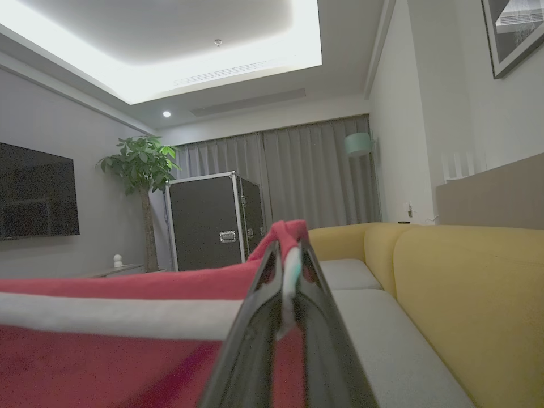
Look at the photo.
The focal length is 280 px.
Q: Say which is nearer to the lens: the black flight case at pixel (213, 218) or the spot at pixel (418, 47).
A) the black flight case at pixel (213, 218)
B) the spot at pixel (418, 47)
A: B) the spot at pixel (418, 47)
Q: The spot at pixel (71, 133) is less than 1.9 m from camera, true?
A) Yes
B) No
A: B) No
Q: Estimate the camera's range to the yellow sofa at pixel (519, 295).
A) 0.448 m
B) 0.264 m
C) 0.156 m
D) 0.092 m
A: A) 0.448 m
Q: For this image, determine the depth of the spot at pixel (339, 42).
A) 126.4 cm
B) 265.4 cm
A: B) 265.4 cm
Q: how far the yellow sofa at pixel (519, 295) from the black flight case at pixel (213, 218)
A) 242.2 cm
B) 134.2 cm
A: A) 242.2 cm
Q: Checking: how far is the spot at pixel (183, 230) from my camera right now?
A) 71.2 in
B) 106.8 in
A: B) 106.8 in
